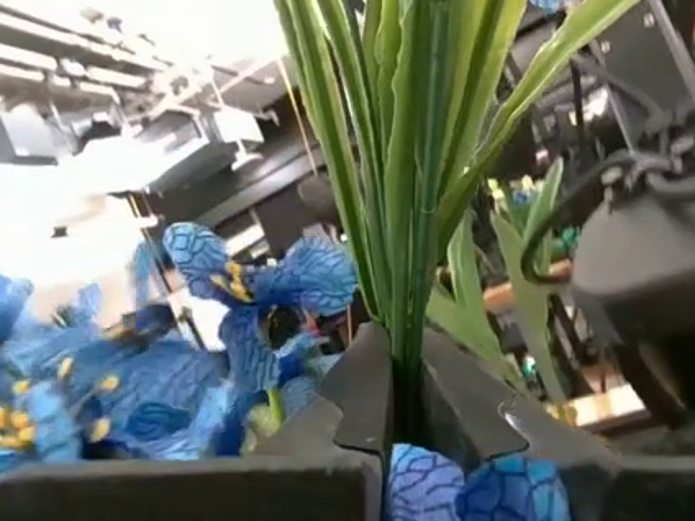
Tell me the distance from the camera to the point at (184, 153). Use feet. Round it. Say it as you would aloud. Answer: fourteen feet
Which one is closer up, the point at (223, 36) or the point at (117, 238)? Answer: the point at (223, 36)
Is the distance from the camera to the point at (33, 207) greater than the distance to the point at (412, 349)? (yes/no) Answer: yes
Say how far the point at (33, 207) is from the point at (377, 448). Use feet. Round it. Say it as you would aloud. Answer: fourteen feet
